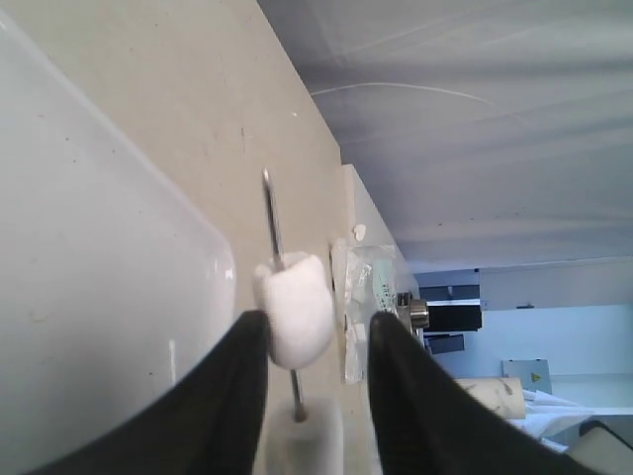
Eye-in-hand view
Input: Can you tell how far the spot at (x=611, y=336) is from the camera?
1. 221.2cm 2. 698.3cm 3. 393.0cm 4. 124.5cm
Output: 3
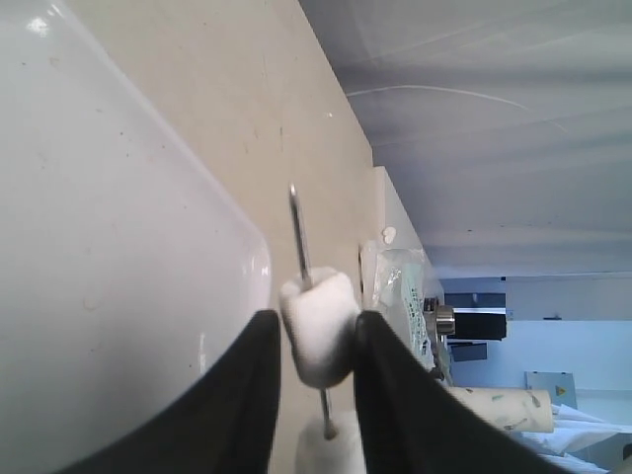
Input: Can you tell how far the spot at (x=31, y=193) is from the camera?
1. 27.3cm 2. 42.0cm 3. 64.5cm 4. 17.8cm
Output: 4
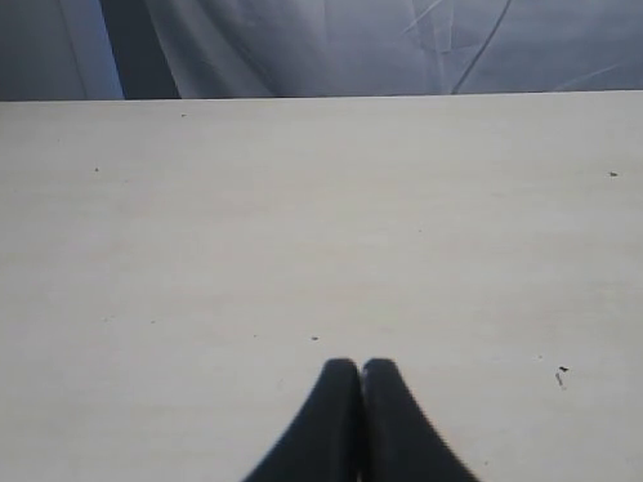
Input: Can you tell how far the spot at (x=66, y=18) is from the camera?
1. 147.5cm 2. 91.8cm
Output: 2
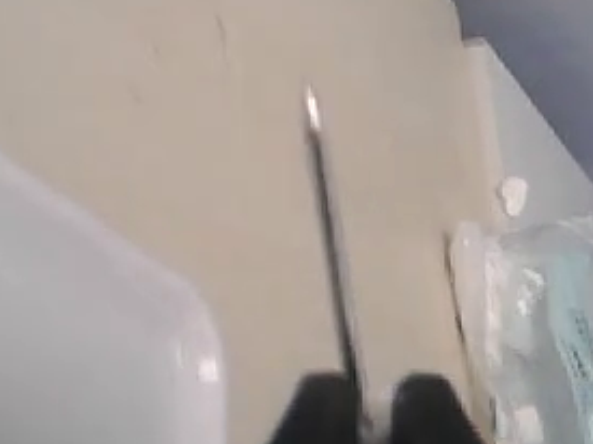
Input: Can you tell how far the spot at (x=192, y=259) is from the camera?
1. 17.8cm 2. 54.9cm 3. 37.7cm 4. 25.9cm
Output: 3
